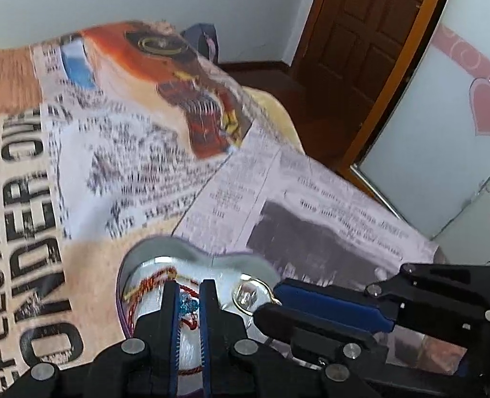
Input: how far past the spot at pixel (158, 261) is the brown wooden door at (382, 3), depth-wise
Use a full sentence.
Output: The distance from the camera to the brown wooden door at (382, 3) minus the distance to the spot at pixel (158, 261) comes out to 1173 mm.
Input: The bedspread at (8, 219) closer than the spot at pixel (353, 49)? (yes/no)
Output: yes
Input: What's the depth of the spot at pixel (345, 232) in this frame? Use a full sentence.
Output: Measured from the camera, the spot at pixel (345, 232) is 259 mm away.
Input: Depth estimate for the spot at pixel (412, 378), please. Use a full sentence.
Output: The estimated depth of the spot at pixel (412, 378) from the camera is 73 mm.
Input: Need depth of the spot at pixel (262, 183) from the camera. Use a full sentence.
Output: The distance from the camera to the spot at pixel (262, 183) comes out to 277 mm.
Input: how far away is the spot at pixel (245, 29) from the camera in this shot
Use a full sentence.
Output: The spot at pixel (245, 29) lies at roughly 1671 mm from the camera.
Input: How far is the spot at pixel (366, 186) from where the picture was taken? Use a full sentence.
Output: The distance between the lens and the spot at pixel (366, 186) is 1271 mm.
Input: distance from the brown wooden door at (382, 3) to the bedspread at (8, 219)? Use a full sentence.
Output: The actual distance between the brown wooden door at (382, 3) and the bedspread at (8, 219) is close to 1980 mm.
